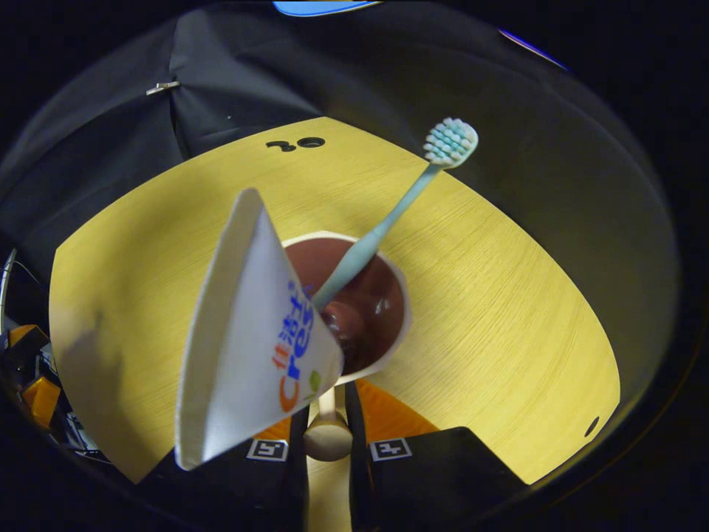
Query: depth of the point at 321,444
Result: roughly 6.9 cm
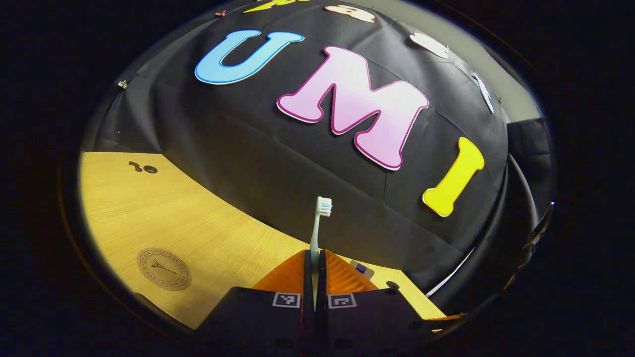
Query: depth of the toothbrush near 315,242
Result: roughly 14.1 cm
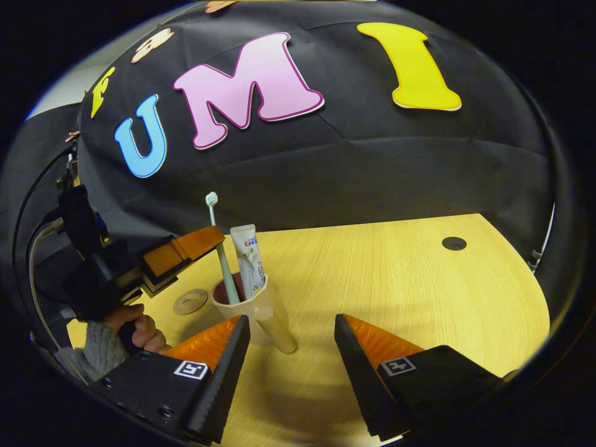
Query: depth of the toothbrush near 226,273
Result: roughly 22.4 cm
